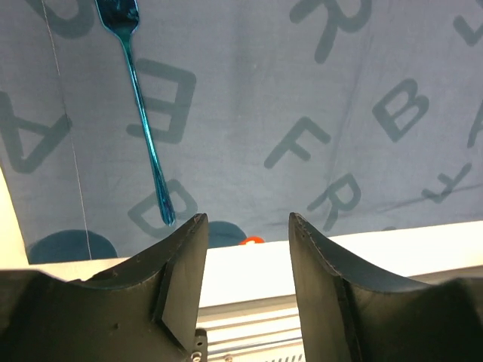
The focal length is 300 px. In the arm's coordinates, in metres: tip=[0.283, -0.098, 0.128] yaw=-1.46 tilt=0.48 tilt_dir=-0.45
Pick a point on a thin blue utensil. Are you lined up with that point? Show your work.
Thin blue utensil: at (118, 14)
Going straight down, the gripper lands at: (213, 146)
Gap right in the picture ≈ -0.056 m
Gap up in the picture ≈ 0.097 m
Picture right, in the arm's axes = (cos(yaw), sin(yaw)) = (cos(-1.46), sin(-1.46)) = (0.111, -0.994)
Picture up, in the arm's axes = (-sin(yaw), cos(yaw)) = (0.994, 0.111)
Move = gap right × picture right + gap up × picture up = -0.056 × (0.111, -0.994) + 0.097 × (0.994, 0.111) = (0.090, 0.066) m
New position = tip + move = (0.283, -0.098) + (0.090, 0.066) = (0.373, -0.032) m
Distance to move = √(0.090² + 0.066²) = 0.112 m
Lined up (within 0.02 m)? 0.112 ≥ 0.02, so no
